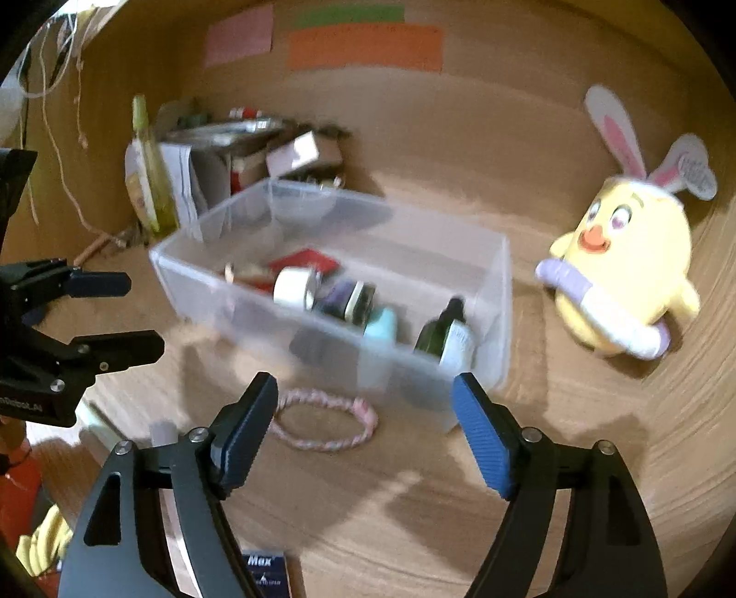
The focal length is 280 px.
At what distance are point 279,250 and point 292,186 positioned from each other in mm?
77

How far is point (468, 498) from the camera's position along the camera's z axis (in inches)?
5.47

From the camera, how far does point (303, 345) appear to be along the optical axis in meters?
0.165

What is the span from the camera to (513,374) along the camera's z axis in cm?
20.9

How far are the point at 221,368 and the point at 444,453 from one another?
17.6cm

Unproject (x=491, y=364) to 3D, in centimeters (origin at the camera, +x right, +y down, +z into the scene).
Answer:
(6.8, 3.1, 13.8)

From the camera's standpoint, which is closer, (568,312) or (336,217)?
(568,312)

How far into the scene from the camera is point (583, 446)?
154mm

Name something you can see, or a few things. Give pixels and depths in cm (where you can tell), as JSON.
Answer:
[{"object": "blue box", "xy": [265, 573]}, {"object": "white roll", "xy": [292, 285], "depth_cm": 21.4}, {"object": "teal tube", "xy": [382, 324], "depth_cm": 21.8}, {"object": "pink braided bracelet", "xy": [322, 423]}, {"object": "dark green bottle", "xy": [444, 334], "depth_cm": 18.6}, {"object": "clear plastic bin", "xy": [502, 299]}]

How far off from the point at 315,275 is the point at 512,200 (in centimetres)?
25.4

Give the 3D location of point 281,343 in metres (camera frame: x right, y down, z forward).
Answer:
(-0.053, 0.025, 0.177)

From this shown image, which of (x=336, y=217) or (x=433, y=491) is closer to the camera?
(x=433, y=491)

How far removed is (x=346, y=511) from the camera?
13.4 cm

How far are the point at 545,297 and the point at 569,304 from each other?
8.0 centimetres

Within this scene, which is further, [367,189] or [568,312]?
[367,189]

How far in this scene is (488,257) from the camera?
0.242 metres

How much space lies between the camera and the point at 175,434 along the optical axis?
14.5 cm

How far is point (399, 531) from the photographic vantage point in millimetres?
125
